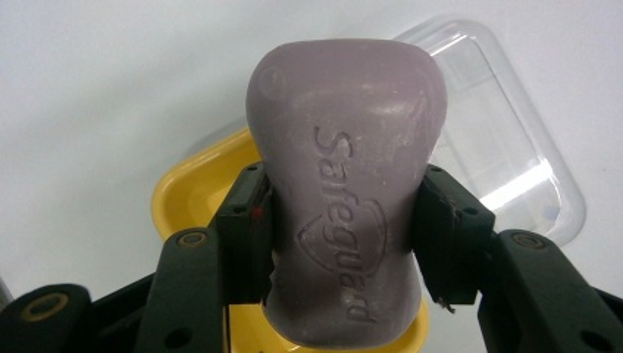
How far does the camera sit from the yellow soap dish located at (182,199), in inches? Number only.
6
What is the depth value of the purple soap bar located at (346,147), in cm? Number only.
8
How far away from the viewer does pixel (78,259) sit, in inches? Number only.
7
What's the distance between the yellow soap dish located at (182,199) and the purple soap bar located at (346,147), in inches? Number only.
4
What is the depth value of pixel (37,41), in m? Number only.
0.18
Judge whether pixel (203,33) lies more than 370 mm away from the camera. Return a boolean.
False
